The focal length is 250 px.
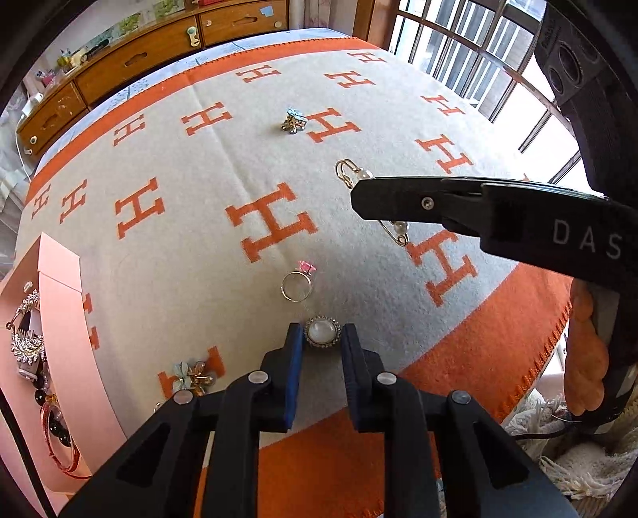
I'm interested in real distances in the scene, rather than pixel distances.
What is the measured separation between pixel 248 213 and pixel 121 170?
0.158 metres

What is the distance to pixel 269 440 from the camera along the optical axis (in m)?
0.107

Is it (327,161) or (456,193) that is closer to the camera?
(456,193)

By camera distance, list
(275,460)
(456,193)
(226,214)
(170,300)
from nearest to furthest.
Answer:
(456,193), (275,460), (170,300), (226,214)

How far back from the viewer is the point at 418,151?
0.609 ft

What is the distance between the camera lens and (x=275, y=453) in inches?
4.12

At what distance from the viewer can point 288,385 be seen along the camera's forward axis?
3.06 inches

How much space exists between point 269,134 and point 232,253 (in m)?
0.113

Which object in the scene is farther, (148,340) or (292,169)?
(292,169)

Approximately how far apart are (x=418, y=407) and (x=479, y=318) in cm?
10.8

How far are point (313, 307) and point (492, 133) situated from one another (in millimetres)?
313

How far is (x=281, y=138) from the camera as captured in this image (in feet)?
0.591

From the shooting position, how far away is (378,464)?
10.3 cm

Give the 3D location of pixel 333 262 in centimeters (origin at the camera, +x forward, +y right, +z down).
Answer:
(14.4, 0.9, -0.5)

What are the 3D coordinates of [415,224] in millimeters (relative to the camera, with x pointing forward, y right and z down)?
(157, 67, -32)

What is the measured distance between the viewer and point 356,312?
13.4 centimetres

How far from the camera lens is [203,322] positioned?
12.8 centimetres

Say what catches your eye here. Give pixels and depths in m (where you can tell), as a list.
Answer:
- round pearl brooch (322, 331): 0.125 m
- pink jewelry box (60, 318)
- cream-and-orange H-patterned blanket (191, 247): 0.143 m
